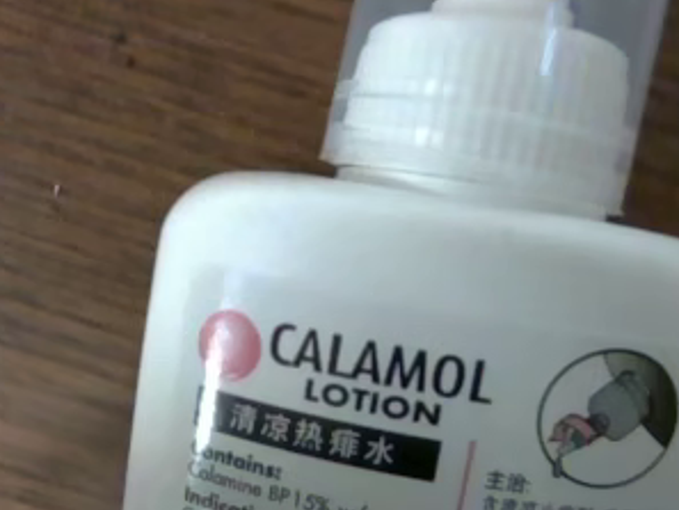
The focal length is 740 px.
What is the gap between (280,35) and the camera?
9.6 cm

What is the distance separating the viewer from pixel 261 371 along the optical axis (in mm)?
68

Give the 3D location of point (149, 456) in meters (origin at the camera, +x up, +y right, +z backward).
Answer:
(-0.020, -0.019, -0.073)

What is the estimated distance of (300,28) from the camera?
9.6 centimetres

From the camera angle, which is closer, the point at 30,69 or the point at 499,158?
the point at 499,158

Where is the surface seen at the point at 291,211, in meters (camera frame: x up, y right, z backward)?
(0.004, -0.004, -0.068)

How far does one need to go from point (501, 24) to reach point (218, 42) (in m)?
0.041

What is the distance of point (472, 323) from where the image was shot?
0.066 metres

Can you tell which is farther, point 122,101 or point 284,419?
point 122,101

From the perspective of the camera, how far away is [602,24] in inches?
3.80

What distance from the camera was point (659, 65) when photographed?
0.097 meters

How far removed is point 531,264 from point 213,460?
0.034 meters

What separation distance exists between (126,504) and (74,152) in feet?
0.154

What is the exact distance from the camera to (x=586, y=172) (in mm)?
71

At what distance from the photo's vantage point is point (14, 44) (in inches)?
3.79

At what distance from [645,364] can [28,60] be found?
0.082m

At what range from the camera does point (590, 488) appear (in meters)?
0.068

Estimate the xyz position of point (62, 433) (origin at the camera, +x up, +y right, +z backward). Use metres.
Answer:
(-0.025, -0.038, -0.099)

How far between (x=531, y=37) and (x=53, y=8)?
62 millimetres

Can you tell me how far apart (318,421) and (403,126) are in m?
0.028
